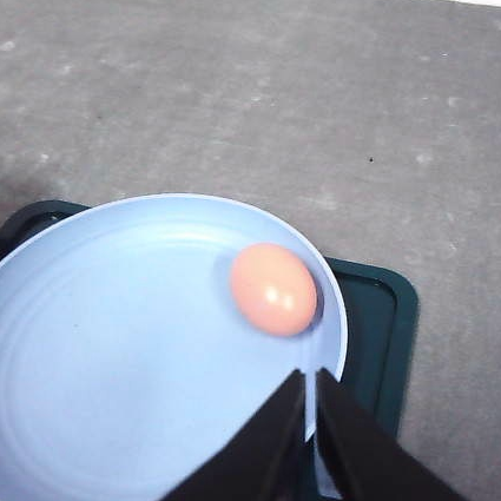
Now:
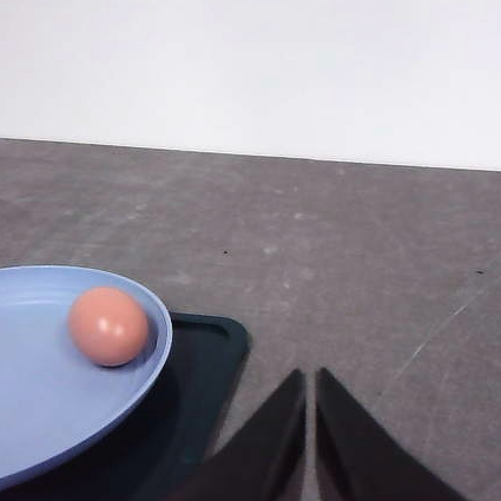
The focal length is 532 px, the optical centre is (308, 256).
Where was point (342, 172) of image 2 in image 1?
[500, 26]
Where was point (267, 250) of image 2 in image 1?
[420, 158]
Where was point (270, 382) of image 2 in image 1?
[449, 364]
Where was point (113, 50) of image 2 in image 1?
out of view
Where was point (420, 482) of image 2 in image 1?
on the gripper
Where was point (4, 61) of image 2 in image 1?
out of view
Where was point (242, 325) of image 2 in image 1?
[410, 285]
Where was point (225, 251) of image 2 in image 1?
[371, 158]
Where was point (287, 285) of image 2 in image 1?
[450, 217]
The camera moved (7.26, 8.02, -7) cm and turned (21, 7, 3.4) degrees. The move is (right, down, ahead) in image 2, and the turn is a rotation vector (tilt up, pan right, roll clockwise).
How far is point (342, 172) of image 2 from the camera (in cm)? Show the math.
In image 1: (500, 26)
Lens distortion: small
Corrected for the turn = (500, 26) rotated by (-21, -7, -3.4) degrees = (409, 230)
Disparity in x = 409 - 342 = 67 px
Pixels from centre = 409 - 308 = 101 px
Depth = (focal length * move right - pixels from centre * move ahead) / disparity = (532 * 7.26 - 101 * (-7)) / 67 = (3862.32 - (-707)) / 67 = 4569.32 / 67 = 68.2 cm
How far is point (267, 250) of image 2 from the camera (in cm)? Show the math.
In image 1: (420, 158)
Lens distortion: small
Corrected for the turn = (420, 158) rotated by (-21, -7, -3.4) degrees = (353, 351)
Disparity in y = 351 - 250 = 101 px
Pixels from centre = 351 - 256 = 95 px
Depth = (focal length * move down - pixels from centre * move ahead) / disparity = (532 * 8.02 - 95 * (-7)) / 101 = (4266.64 - (-665)) / 101 = 4931.64 / 101 = 48.8 cm
